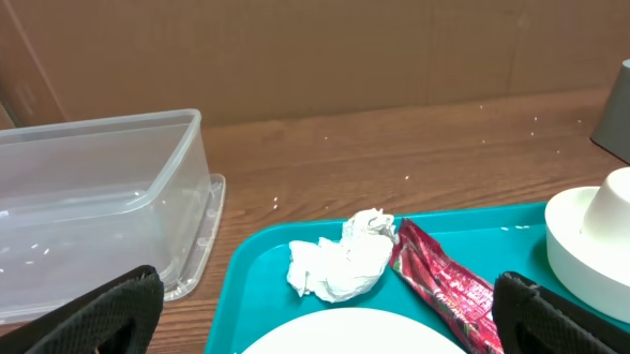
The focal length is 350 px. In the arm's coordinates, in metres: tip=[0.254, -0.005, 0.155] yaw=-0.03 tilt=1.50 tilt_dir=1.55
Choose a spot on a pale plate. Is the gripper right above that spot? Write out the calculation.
Pale plate: at (339, 330)
Spot straight below the gripper: below the picture
Gap right in the picture ≈ -0.004 m
Gap up in the picture ≈ 0.084 m
Picture right, in the arm's axes = (cos(yaw), sin(yaw)) = (cos(-0.03), sin(-0.03)) = (1.000, -0.030)
Picture up, in the arm's axes = (-sin(yaw), cos(yaw)) = (0.030, 1.000)
Move = gap right × picture right + gap up × picture up = -0.004 × (1.000, -0.030) + 0.084 × (0.030, 1.000) = (-0.001, 0.084) m
Goal = tip + move = (0.254, -0.005) + (-0.001, 0.084) = (0.253, 0.079) m
Distance to move = √((-0.001)² + 0.084²) = 0.084 m
Lined up (within 0.02 m)? 0.084 ≥ 0.02, so no
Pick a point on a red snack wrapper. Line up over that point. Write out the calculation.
Red snack wrapper: at (450, 288)
Spot straight below the gripper: below the picture
Gap right in the picture ≈ 0.080 m
Gap up in the picture ≈ 0.112 m
Picture right, in the arm's axes = (cos(yaw), sin(yaw)) = (cos(-0.03), sin(-0.03)) = (1.000, -0.030)
Picture up, in the arm's axes = (-sin(yaw), cos(yaw)) = (0.030, 1.000)
Move = gap right × picture right + gap up × picture up = 0.080 × (1.000, -0.030) + 0.112 × (0.030, 1.000) = (0.083, 0.110) m
Goal = tip + move = (0.254, -0.005) + (0.083, 0.110) = (0.337, 0.105) m
Distance to move = √(0.083² + 0.110²) = 0.138 m
Lined up before the move (within 0.02 m)? 0.138 ≥ 0.02, so no
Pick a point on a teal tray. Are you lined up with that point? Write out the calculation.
Teal tray: at (495, 247)
Spot straight below the gripper: below the picture
Gap right in the picture ≈ 0.139 m
Gap up in the picture ≈ 0.169 m
Picture right, in the arm's axes = (cos(yaw), sin(yaw)) = (cos(-0.03), sin(-0.03)) = (1.000, -0.030)
Picture up, in the arm's axes = (-sin(yaw), cos(yaw)) = (0.030, 1.000)
Move = gap right × picture right + gap up × picture up = 0.139 × (1.000, -0.030) + 0.169 × (0.030, 1.000) = (0.144, 0.165) m
Goal = tip + move = (0.254, -0.005) + (0.144, 0.165) = (0.398, 0.160) m
Distance to move = √(0.144² + 0.165²) = 0.219 m
Lined up (within 0.02 m)? 0.219 ≥ 0.02, so no
